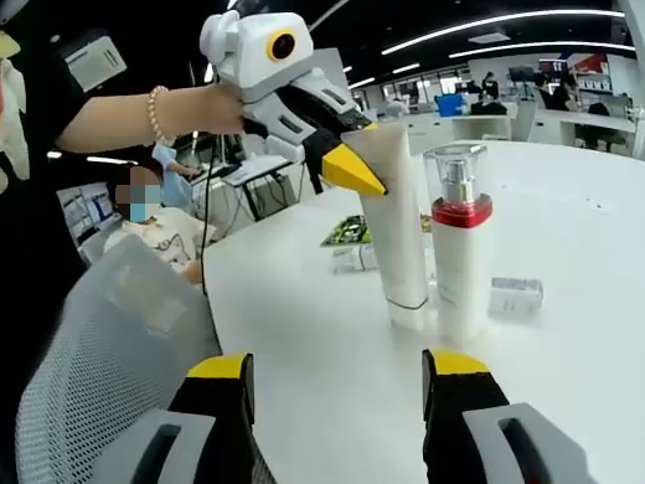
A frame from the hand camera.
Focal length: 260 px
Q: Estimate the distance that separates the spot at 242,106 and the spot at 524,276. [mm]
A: Just about 347 mm.
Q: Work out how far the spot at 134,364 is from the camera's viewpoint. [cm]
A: I'd say 20.6 cm.
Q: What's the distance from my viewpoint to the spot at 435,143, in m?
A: It's roughly 2.536 m from the lens.
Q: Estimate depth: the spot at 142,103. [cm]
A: 22.2 cm.
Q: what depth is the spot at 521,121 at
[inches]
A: That's 57.4 in.
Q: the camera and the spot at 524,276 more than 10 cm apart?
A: yes
